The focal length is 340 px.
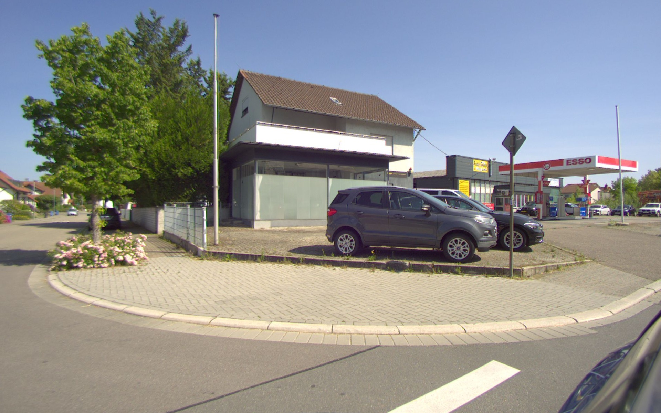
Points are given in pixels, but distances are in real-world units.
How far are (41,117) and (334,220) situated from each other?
7.77 meters

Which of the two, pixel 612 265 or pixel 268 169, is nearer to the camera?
pixel 612 265

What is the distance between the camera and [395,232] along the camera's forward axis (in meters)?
7.71

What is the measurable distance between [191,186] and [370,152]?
9.59 m

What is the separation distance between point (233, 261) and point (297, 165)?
11.2m

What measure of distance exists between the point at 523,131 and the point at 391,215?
3.03m

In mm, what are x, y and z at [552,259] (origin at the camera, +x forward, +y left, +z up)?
(7604, -5038, -1221)

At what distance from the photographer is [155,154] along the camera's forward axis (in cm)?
1710

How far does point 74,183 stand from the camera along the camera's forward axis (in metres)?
8.02

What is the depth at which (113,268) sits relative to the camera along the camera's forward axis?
8.08 metres

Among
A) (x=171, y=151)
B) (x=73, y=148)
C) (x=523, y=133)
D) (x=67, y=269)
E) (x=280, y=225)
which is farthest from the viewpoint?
(x=171, y=151)

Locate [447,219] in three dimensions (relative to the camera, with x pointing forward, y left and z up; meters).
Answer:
(7.33, -2.61, -0.34)

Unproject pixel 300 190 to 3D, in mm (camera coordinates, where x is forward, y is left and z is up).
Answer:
(16334, 1240, 549)

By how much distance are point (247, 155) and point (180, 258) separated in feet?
25.7

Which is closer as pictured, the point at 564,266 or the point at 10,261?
the point at 564,266

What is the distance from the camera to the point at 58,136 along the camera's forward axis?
8340 millimetres

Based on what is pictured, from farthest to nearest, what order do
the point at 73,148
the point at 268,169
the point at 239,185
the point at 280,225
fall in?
the point at 268,169, the point at 239,185, the point at 280,225, the point at 73,148

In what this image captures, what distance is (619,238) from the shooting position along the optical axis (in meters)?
12.9

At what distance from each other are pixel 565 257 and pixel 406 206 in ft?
12.8

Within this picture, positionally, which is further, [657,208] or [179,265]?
[657,208]

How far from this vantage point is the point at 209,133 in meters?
18.5

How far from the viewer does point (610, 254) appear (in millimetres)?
9113

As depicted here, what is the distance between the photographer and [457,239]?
7.59 m
